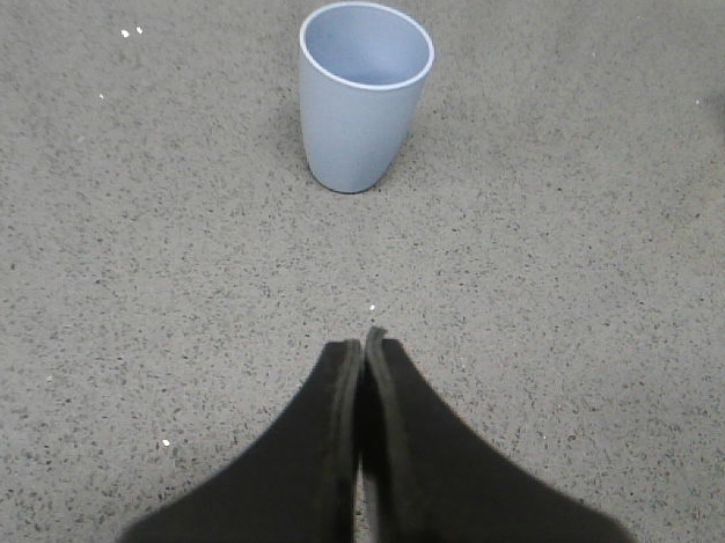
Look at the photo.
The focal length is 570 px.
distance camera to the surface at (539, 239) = 39.7 centimetres.
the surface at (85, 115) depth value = 39.7 centimetres.
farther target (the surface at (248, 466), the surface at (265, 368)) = The surface at (265, 368).
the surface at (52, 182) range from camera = 36.3 centimetres.
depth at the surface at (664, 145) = 47.1 centimetres.
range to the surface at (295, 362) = 32.3 centimetres.
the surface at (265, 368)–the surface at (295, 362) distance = 1.7 centimetres.
